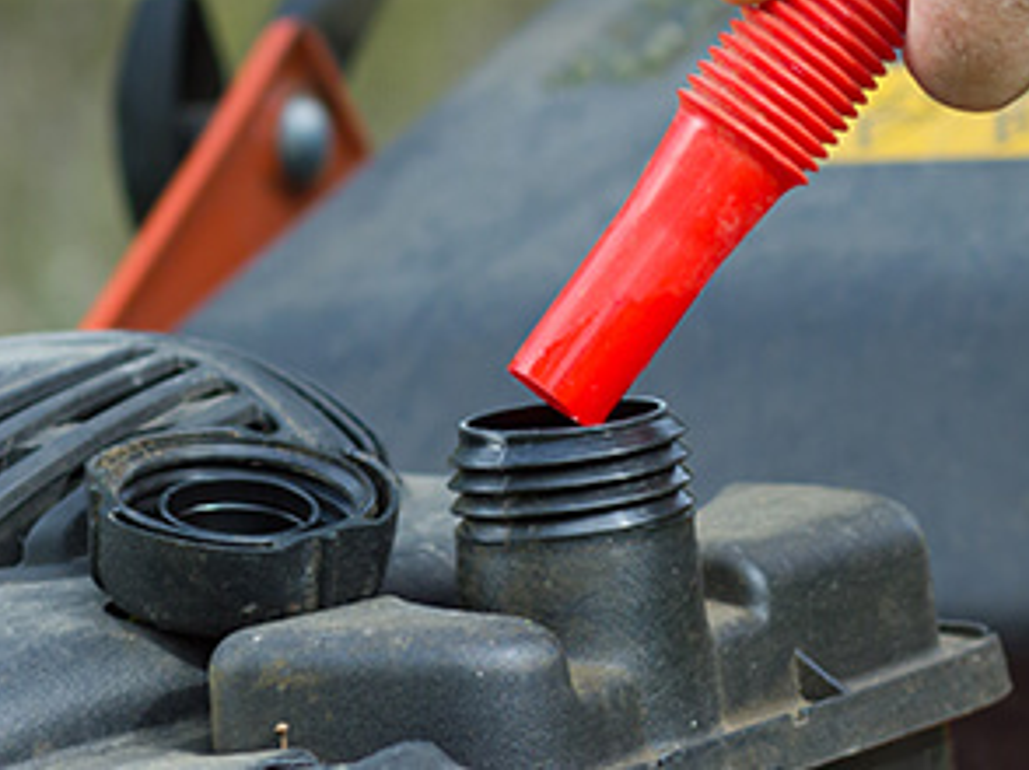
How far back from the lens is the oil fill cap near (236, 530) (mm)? The oil fill cap near (236, 530) sits about 671mm away.
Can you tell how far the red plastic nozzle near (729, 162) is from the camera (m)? I'd estimate 0.640m.
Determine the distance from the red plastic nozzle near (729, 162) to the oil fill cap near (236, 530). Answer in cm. roughly 11.2cm
